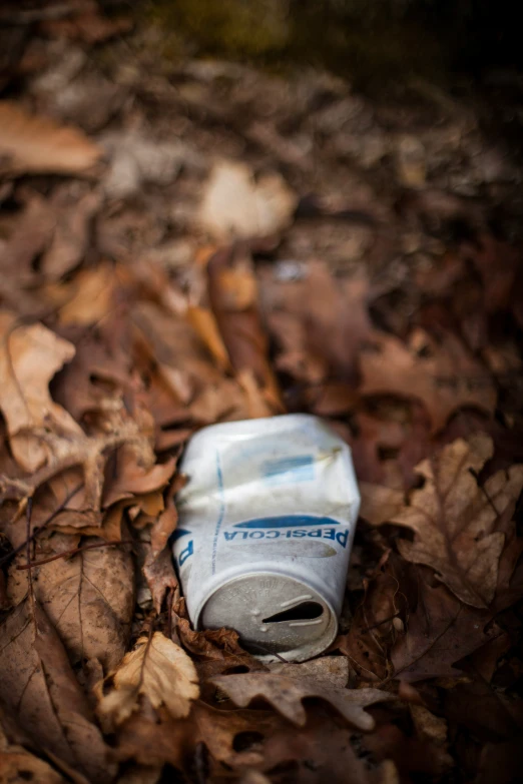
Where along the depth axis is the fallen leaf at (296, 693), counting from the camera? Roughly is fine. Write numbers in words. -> Twenty-five centimetres
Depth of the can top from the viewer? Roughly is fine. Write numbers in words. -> Twenty-eight centimetres
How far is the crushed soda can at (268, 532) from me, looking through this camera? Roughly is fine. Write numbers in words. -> Twenty-nine centimetres
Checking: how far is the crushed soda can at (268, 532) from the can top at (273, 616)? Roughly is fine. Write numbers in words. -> Three centimetres
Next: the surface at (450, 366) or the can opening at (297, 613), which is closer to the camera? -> The can opening at (297, 613)
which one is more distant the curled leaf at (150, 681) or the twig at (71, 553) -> The twig
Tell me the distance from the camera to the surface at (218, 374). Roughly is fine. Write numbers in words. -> Thirty-eight centimetres
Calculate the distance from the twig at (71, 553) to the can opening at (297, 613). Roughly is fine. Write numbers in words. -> Ten centimetres
